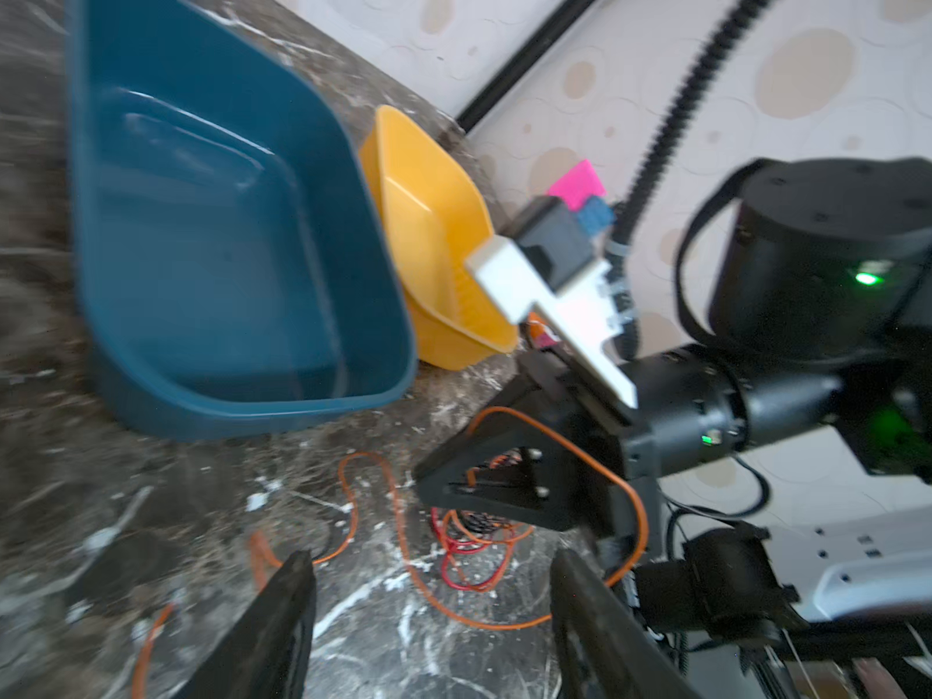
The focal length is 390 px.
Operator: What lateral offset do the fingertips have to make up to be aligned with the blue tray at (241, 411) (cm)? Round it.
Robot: Left: 7 centimeters
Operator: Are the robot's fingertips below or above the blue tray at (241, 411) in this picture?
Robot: Below
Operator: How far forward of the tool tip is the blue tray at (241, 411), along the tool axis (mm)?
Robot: 63 millimeters
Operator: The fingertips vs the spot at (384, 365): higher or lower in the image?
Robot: Lower
